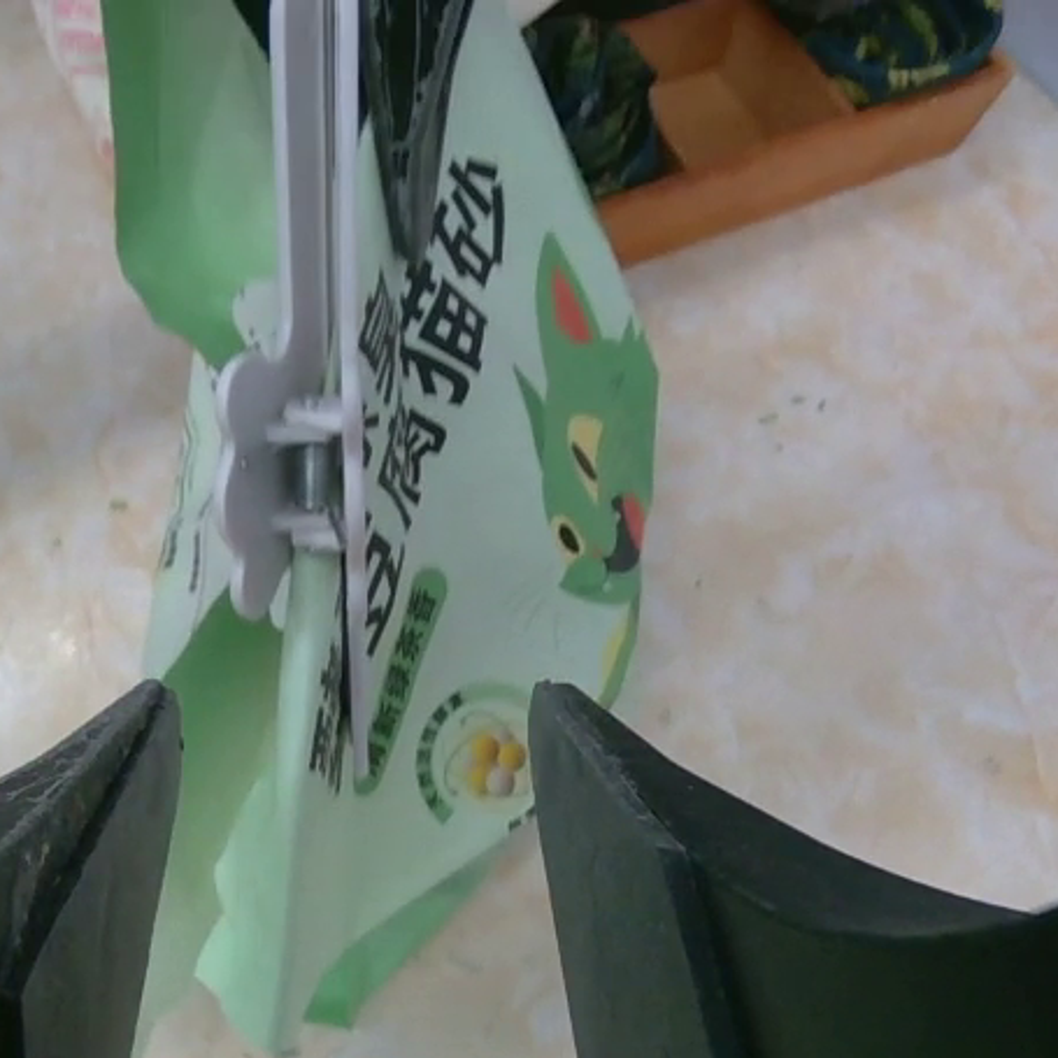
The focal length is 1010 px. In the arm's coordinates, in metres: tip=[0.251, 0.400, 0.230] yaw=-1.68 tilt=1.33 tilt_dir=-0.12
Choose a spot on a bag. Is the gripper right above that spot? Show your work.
Bag: at (405, 535)
Going straight down, the gripper lands at: (341, 822)
Gap right in the picture ≈ 0.013 m
Gap up in the picture ≈ 0.063 m
Picture right, in the arm's axes = (cos(yaw), sin(yaw)) = (cos(-1.68), sin(-1.68)) = (-0.109, -0.994)
Picture up, in the arm's axes = (-sin(yaw), cos(yaw)) = (0.994, -0.109)
Move = gap right · picture right + gap up · picture up = 0.013 · (-0.109, -0.994) + 0.063 · (0.994, -0.109) = (0.061, -0.020) m
Target = tip + move = (0.251, 0.400) + (0.061, -0.020) = (0.312, 0.380) m
Distance to move = √(0.061² + (-0.020)²) = 0.064 m
Lined up (within 0.02 m)? 0.064 ≥ 0.02, so no
